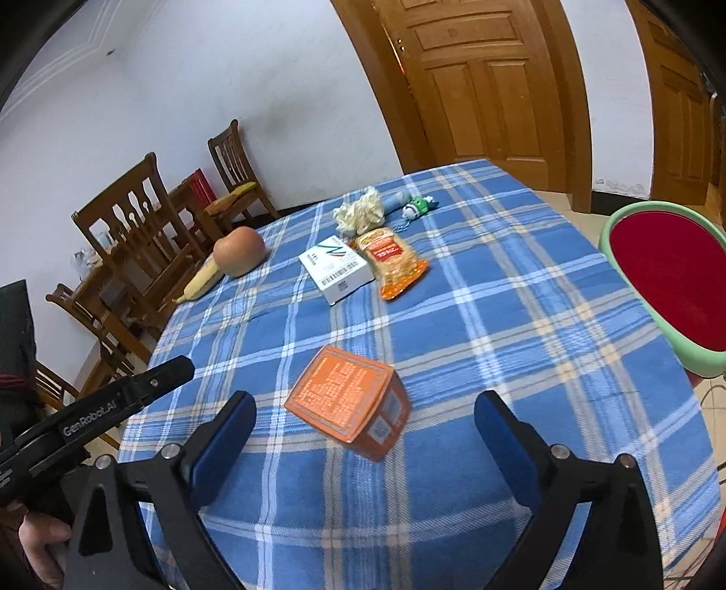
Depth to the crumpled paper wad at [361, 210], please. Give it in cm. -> 29.1 centimeters or so.
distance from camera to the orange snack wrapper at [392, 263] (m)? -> Maybe 0.233 meters.
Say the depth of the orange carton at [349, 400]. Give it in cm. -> The camera is 13.0 centimeters from the orange carton at [349, 400].
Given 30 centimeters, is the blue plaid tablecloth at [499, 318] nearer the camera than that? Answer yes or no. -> Yes.
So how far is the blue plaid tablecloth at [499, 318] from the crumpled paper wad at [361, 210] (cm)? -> I get 18.9 centimeters.
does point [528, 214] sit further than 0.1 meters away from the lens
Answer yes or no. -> Yes.
